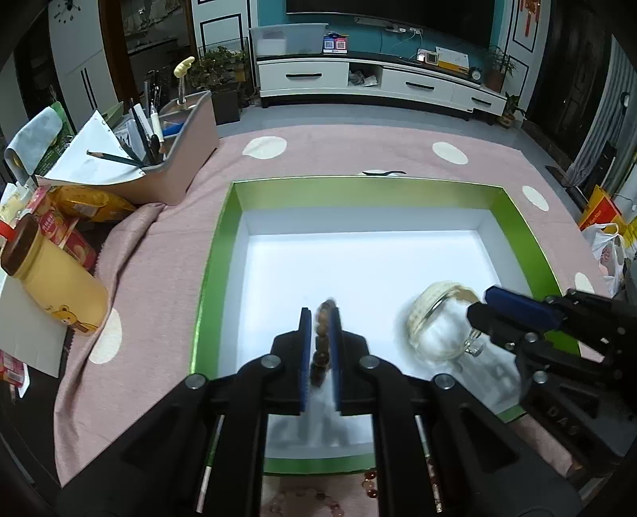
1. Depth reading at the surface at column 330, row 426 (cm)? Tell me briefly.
I'd estimate 14.7 cm.
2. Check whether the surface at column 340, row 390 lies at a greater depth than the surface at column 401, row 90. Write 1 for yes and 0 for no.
0
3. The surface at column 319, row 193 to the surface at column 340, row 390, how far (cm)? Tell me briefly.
My estimate is 17.0 cm.
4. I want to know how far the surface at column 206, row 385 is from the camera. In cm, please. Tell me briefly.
I'd estimate 6.7 cm.
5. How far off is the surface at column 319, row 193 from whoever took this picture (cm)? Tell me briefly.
Roughly 20.9 cm.
